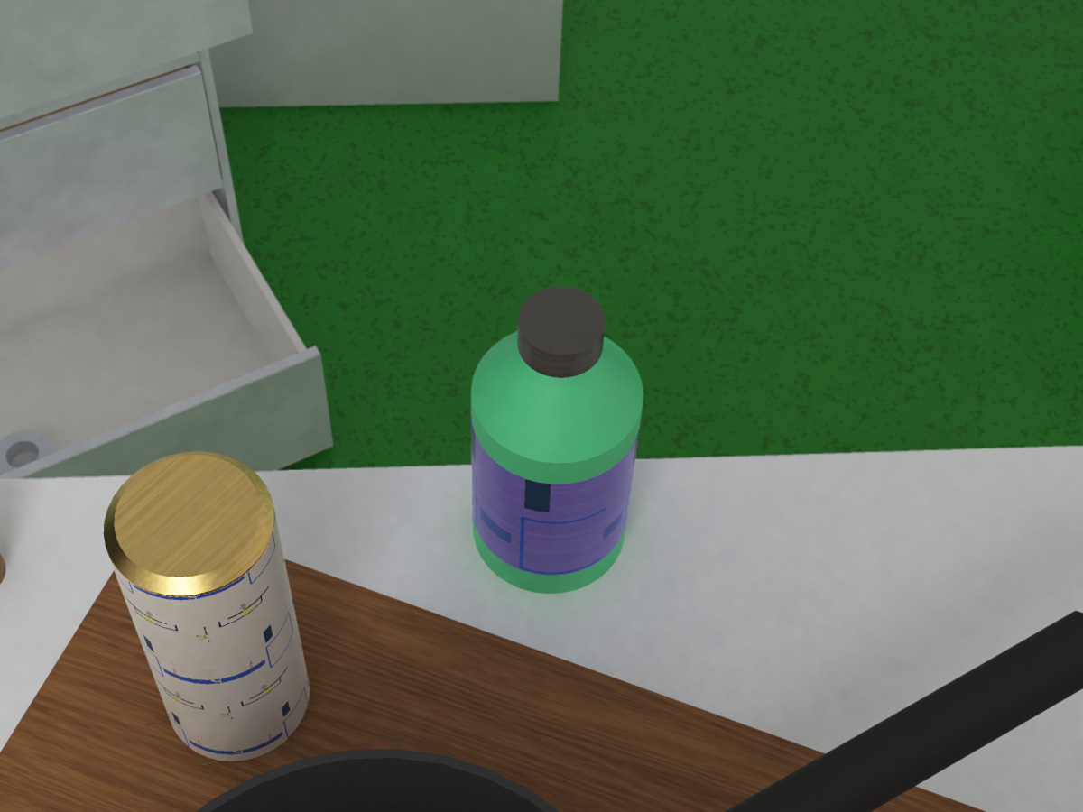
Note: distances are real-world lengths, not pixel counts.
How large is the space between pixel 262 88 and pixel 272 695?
4.677ft

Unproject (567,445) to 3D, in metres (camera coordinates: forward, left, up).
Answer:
(0.565, -0.009, -0.014)

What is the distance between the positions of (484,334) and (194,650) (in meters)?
1.218

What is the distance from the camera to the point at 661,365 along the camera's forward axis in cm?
170.9

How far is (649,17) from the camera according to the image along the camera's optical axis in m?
2.030

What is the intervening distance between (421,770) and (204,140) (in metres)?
1.138

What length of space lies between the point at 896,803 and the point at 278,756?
0.230 meters

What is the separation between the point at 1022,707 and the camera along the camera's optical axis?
1.619 feet

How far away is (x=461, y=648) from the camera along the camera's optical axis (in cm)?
62.8

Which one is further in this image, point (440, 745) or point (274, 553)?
point (440, 745)

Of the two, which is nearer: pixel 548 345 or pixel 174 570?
pixel 174 570

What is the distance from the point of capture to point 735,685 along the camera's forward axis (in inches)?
24.52

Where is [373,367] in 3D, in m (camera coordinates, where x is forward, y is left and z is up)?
(1.697, 0.177, 0.040)

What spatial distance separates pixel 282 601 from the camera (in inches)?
21.07

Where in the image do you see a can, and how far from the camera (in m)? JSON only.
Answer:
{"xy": [211, 602], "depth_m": 0.498}

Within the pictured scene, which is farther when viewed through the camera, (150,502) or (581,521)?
(581,521)

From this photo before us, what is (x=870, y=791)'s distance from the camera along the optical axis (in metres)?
0.486

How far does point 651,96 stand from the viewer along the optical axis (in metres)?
1.947
